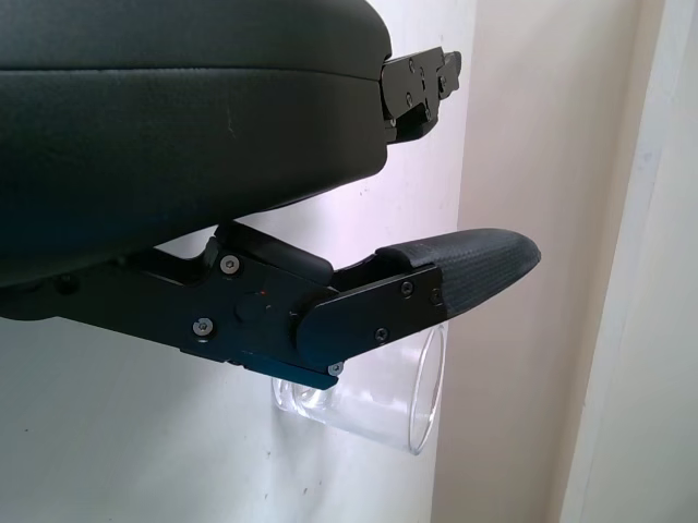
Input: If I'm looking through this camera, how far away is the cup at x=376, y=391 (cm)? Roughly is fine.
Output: 21 cm
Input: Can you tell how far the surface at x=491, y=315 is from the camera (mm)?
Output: 649 mm
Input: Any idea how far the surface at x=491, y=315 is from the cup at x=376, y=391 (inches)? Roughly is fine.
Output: 19 in
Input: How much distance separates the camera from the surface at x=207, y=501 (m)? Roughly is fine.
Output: 0.18 m
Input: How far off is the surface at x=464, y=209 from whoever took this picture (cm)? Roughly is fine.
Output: 63 cm
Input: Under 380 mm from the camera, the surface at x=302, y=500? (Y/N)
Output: Y
